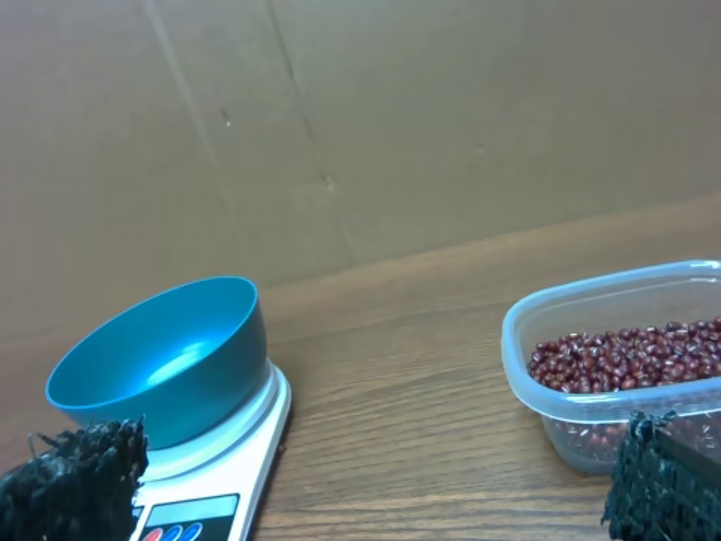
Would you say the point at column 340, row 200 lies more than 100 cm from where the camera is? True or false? False.
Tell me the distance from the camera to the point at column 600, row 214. The range from the camera to the point at column 600, row 214 is 57.2 cm.
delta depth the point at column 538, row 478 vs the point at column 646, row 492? The depth of the point at column 538, row 478 minus the depth of the point at column 646, row 492 comes out to 20.3 cm.
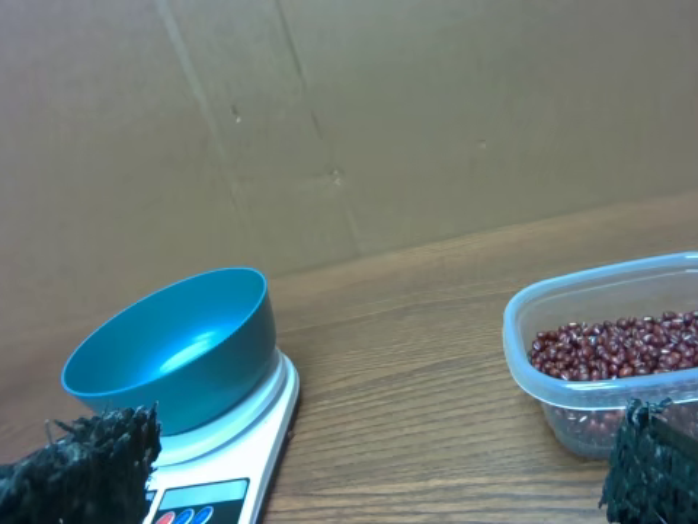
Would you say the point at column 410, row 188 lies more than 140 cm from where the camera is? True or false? False.
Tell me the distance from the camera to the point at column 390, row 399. The range from the camera to the point at column 390, row 399 is 38.2 cm.
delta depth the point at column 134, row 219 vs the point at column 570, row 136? The depth of the point at column 134, row 219 minus the depth of the point at column 570, row 136 comes out to 16.9 cm.
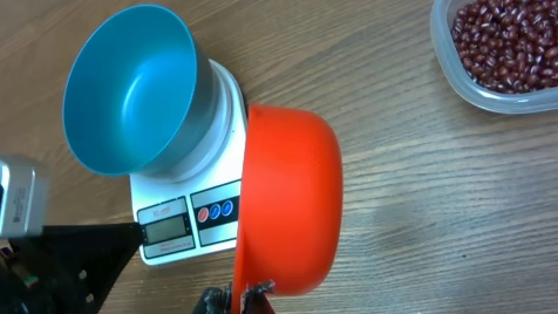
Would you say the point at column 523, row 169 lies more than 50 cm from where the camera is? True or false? False.
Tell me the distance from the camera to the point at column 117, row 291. The range from the camera to the point at column 117, row 291 is 42.3 cm.
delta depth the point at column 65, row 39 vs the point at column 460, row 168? The depth of the point at column 65, row 39 minus the depth of the point at column 460, row 168 comes out to 24.0 cm.
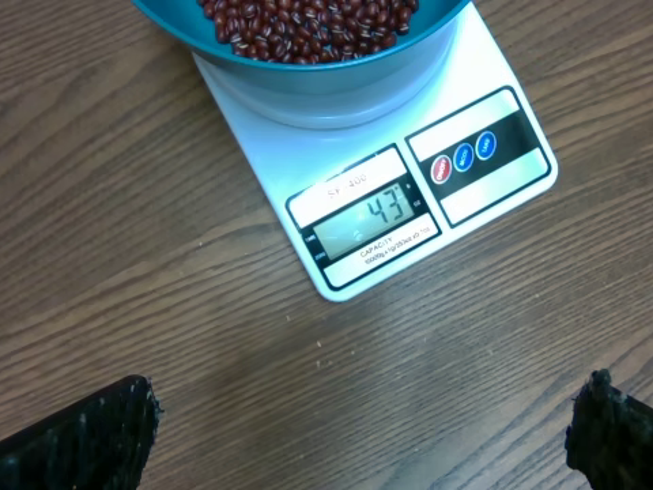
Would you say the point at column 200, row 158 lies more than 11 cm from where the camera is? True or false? True.
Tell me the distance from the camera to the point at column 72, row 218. The range from the camera to the point at column 72, row 218 is 26.2 cm.
